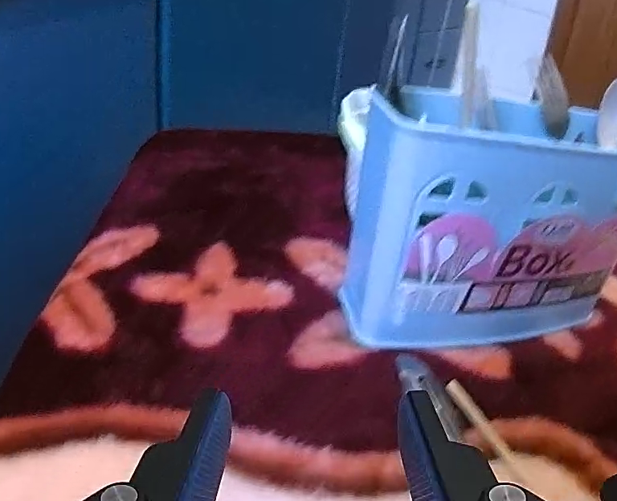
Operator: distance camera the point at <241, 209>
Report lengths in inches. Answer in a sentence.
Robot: Relative to the camera, the point at <241, 209> sits at a depth of 15.8 inches.
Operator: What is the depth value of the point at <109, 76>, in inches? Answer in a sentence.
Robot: Relative to the camera, the point at <109, 76> sits at a depth of 22.8 inches.
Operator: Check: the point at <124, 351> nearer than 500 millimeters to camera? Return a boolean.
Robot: True
